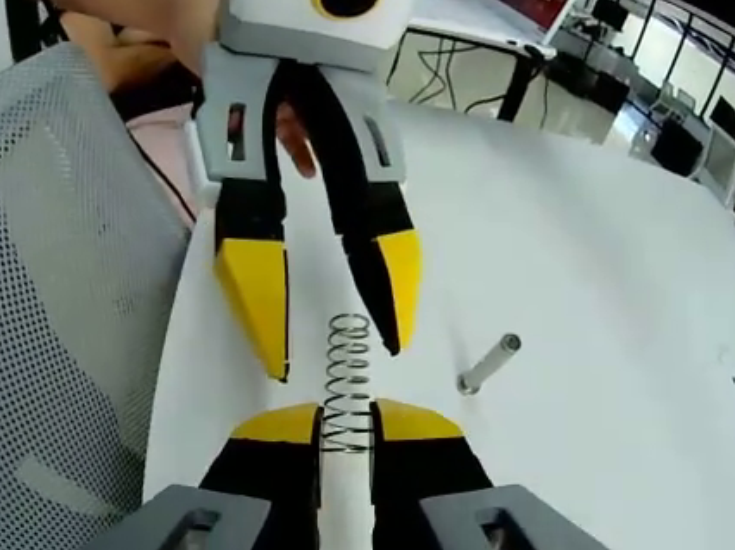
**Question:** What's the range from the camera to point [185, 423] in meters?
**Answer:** The depth is 0.171 m.

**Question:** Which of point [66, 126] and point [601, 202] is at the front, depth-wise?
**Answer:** Pretty sure it's point [66, 126].

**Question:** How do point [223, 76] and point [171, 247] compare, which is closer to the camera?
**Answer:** That would be point [223, 76].

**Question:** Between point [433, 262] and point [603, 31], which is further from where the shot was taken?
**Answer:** Point [603, 31].

